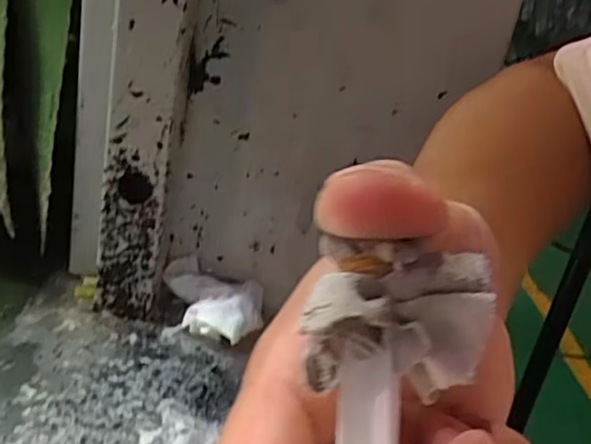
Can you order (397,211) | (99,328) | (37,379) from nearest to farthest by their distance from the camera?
(397,211)
(37,379)
(99,328)

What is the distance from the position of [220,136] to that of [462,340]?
33.5 centimetres

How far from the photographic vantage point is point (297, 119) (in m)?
0.436

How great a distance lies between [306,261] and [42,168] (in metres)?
0.194

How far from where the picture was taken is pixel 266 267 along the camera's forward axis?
47.1cm

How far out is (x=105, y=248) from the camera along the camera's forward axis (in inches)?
16.89

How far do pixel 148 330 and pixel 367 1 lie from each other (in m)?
0.259

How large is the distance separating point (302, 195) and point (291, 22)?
0.116 metres

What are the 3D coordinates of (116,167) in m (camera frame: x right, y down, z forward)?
(-0.110, -0.034, 0.406)

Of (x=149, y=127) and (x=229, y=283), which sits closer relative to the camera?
(x=149, y=127)

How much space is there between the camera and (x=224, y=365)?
41.9cm

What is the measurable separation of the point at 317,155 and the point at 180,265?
0.125 metres

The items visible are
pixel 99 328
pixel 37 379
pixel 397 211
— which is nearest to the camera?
pixel 397 211

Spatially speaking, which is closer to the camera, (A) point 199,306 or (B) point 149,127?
(B) point 149,127

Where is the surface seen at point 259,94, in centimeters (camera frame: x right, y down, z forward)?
(-2.3, -8.3, 42.6)

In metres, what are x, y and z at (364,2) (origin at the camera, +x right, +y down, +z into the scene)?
(0.044, -0.141, 0.422)

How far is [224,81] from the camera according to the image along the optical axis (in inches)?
16.61

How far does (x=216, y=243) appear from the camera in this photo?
0.467 meters

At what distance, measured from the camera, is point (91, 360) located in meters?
0.398

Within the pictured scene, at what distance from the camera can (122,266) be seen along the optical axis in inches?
17.09

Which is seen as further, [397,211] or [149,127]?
[149,127]

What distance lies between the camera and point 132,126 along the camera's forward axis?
394 millimetres
